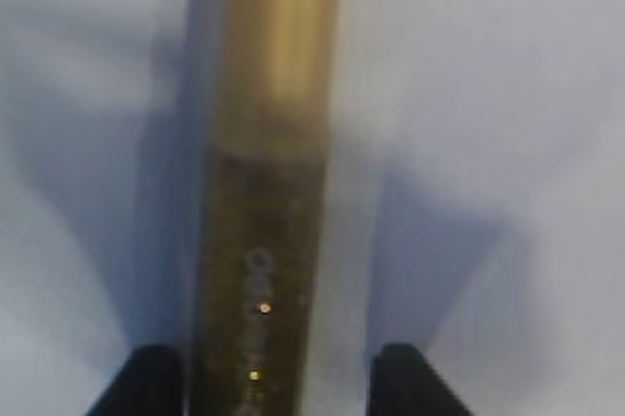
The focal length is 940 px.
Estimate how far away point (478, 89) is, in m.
0.111
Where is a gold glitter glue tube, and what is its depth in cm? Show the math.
Location: (267, 152)
Edge pixels: (202, 248), (315, 259)
Size in pixels = √((315 - 202)² + (259 - 248)²) = 114 px
Real size ≈ 1.3 cm
Distance = focal length · real size / size in pixels = 940 · 1.3 / 114 = 10.7 cm
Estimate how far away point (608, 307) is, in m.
0.123
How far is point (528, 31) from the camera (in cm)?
10.9
